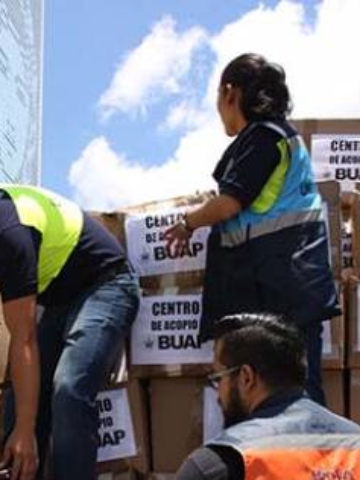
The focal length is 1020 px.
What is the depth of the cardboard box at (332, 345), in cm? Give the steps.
Opposite edges: (334, 317), (334, 369)
Physical span ≈ 16.3 cm
Span in pixels = 369 − 317 = 52 px
Depth = focal length × physical span / span in pixels = 1020 × 16.3 / 52 = 319.7 cm
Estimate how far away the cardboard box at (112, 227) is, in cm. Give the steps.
Opposite edges: (85, 211), (125, 249)
Physical span ≈ 19.4 cm
Span in pixels = √((125 − 85)² + (249 − 211)²) = 55 px
Depth = focal length × physical span / span in pixels = 1020 × 19.4 / 55 = 359.8 cm
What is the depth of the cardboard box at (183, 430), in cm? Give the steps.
Opposite edges: (172, 377), (172, 472)
Physical span ≈ 29.8 cm
Span in pixels = 472 − 377 = 95 px
Depth = focal length × physical span / span in pixels = 1020 × 29.8 / 95 = 320.0 cm
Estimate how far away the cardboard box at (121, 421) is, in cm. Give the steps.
Opposite edges: (135, 377), (135, 469)
Physical span ≈ 28.9 cm
Span in pixels = 469 − 377 = 92 px
Depth = focal length × physical span / span in pixels = 1020 × 28.9 / 92 = 320.4 cm
